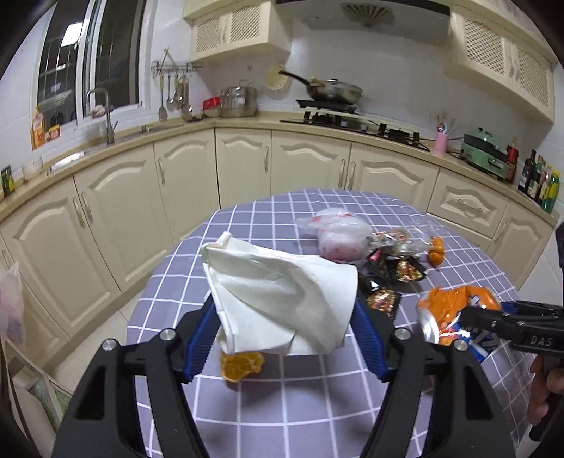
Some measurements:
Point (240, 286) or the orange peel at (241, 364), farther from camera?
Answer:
Between point (240, 286) and the orange peel at (241, 364), the more distant from the lens is the orange peel at (241, 364).
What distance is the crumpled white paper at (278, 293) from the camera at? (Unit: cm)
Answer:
The camera depth at the crumpled white paper at (278, 293) is 11.1 cm.
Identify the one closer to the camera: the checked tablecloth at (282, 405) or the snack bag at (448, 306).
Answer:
In the depth comparison of the checked tablecloth at (282, 405) and the snack bag at (448, 306), the closer one is the checked tablecloth.
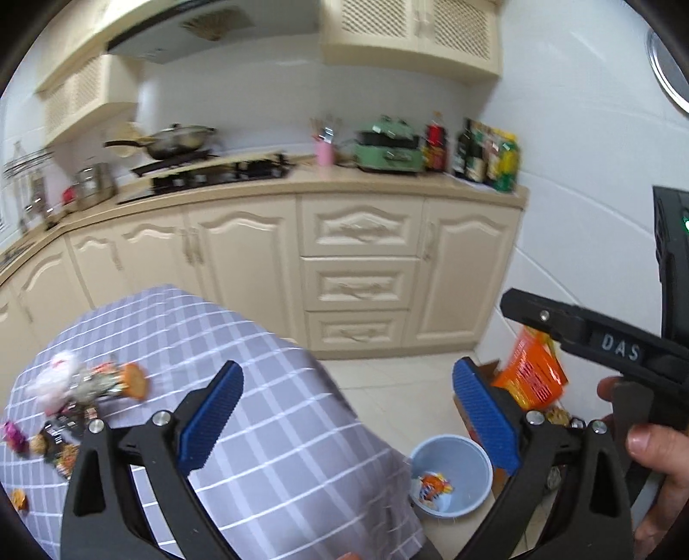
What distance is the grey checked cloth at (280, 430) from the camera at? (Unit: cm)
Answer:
The camera depth at the grey checked cloth at (280, 430) is 20.2 cm.
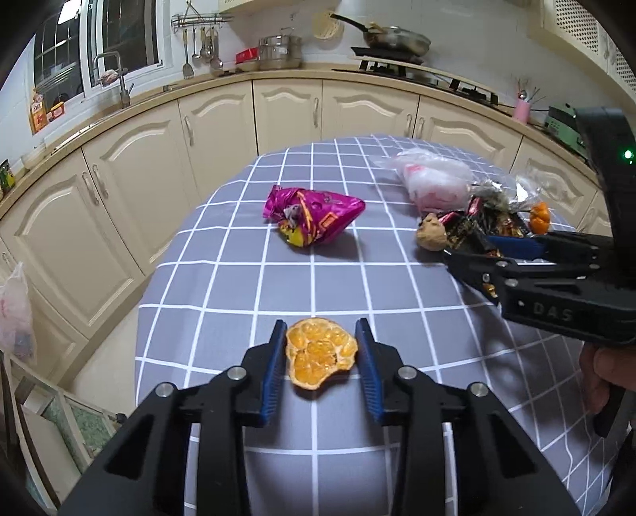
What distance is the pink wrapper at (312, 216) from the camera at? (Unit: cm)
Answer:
The camera depth at the pink wrapper at (312, 216) is 15.9 cm.
